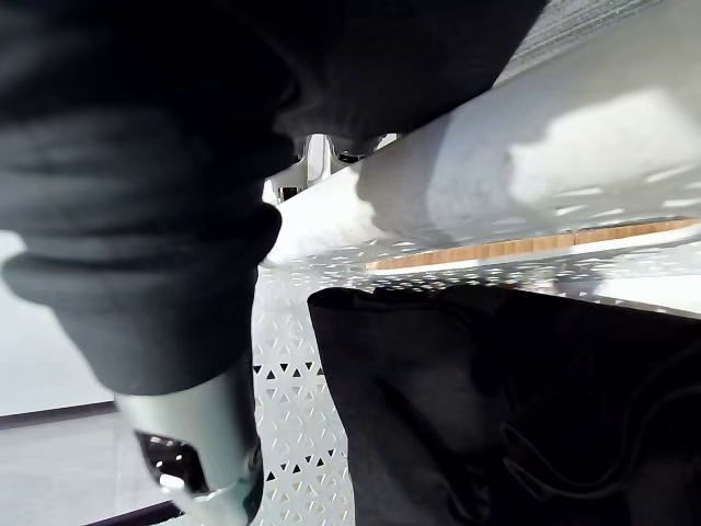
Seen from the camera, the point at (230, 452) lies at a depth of 0.071 m.
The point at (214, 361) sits 0.061 m from the camera.
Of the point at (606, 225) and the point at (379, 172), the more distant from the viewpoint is the point at (379, 172).
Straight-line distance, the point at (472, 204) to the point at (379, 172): 0.026 m.
